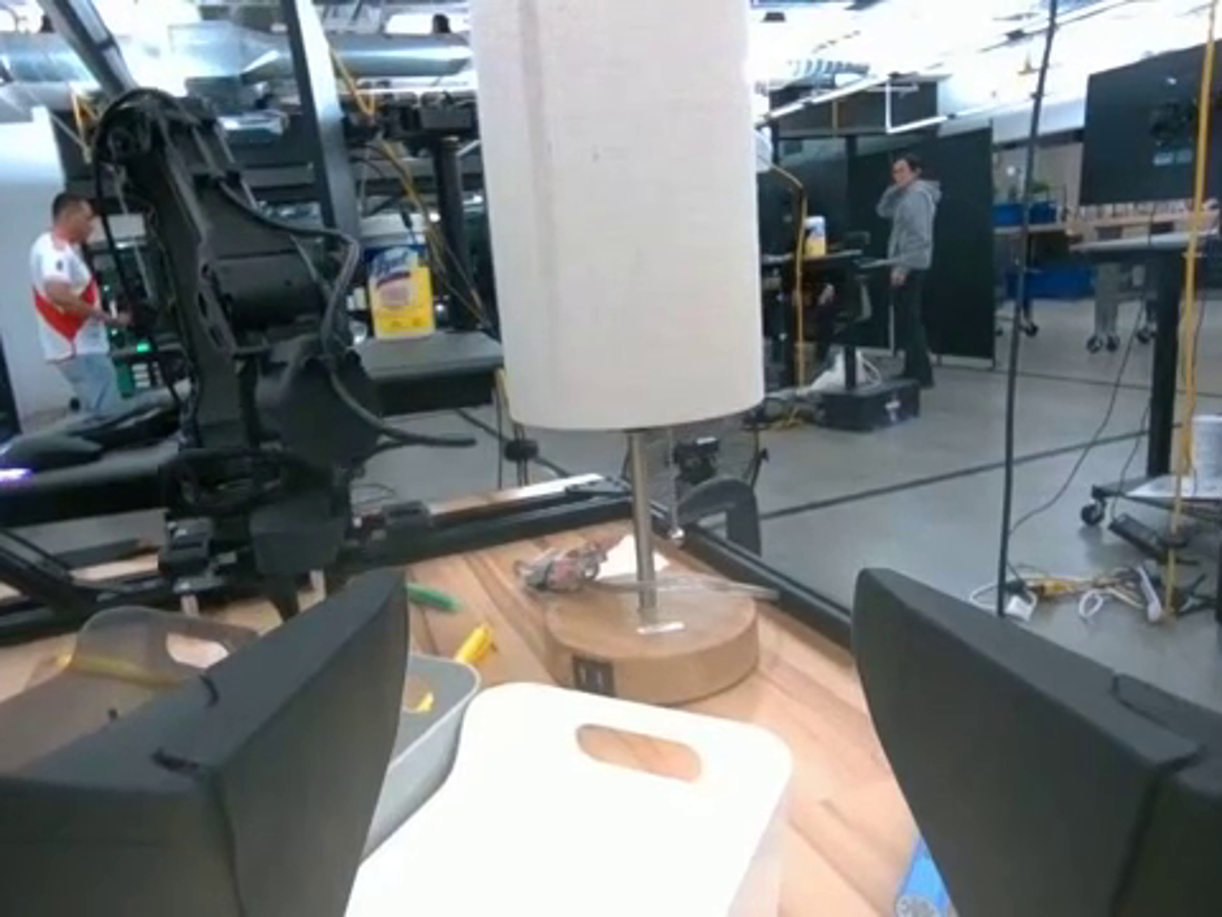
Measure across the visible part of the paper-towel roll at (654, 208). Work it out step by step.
Real size ≈ 13.8 cm
Edges: (490, 218), (754, 202)
Size in the image = √((754 - 490)² + (218 - 202)²) = 264 px
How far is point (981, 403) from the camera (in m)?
5.070
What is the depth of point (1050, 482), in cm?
356.3
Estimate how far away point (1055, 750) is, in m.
0.070
